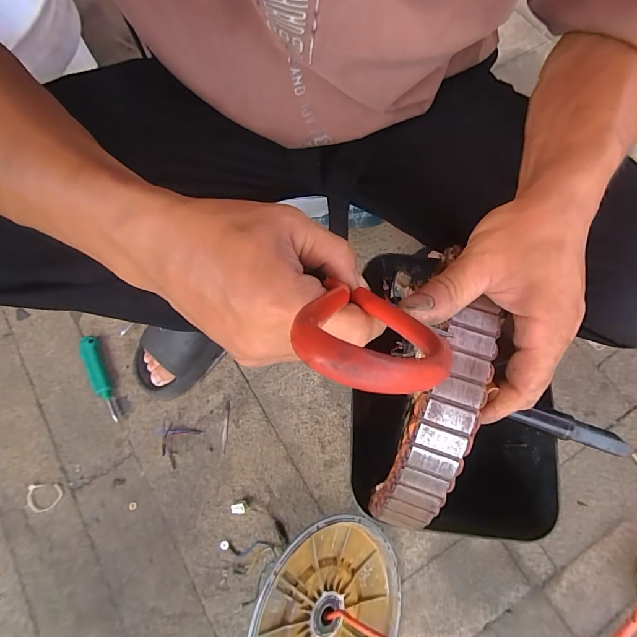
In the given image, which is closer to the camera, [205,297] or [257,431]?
[205,297]

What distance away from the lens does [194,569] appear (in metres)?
0.556

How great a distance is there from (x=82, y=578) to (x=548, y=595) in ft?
2.088

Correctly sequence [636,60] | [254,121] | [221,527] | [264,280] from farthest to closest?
[221,527] → [254,121] → [636,60] → [264,280]

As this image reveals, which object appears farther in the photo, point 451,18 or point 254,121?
point 254,121

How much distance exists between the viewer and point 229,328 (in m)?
0.176

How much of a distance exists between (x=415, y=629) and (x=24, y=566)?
0.539 metres

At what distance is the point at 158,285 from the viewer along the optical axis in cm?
19.2

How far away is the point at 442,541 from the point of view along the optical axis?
55.5cm

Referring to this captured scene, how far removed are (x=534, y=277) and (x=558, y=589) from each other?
56.4cm

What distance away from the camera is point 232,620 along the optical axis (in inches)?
21.10

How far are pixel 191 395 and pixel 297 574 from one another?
300 mm

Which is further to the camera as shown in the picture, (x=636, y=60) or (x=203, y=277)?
(x=636, y=60)

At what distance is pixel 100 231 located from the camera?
186 millimetres

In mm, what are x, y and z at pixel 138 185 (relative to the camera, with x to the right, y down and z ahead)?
(-84, -63, 184)

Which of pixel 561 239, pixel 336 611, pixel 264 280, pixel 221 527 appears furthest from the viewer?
pixel 221 527

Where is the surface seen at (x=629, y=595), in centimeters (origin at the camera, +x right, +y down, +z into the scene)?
(42.4, 37.7, 52.1)

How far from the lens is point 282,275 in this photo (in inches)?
6.58

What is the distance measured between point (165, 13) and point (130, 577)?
64.4cm

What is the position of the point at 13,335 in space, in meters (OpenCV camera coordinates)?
(-0.509, 0.028, 0.671)

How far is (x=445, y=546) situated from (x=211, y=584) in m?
0.330

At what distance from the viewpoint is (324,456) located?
0.597m

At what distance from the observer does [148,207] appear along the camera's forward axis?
18.1cm
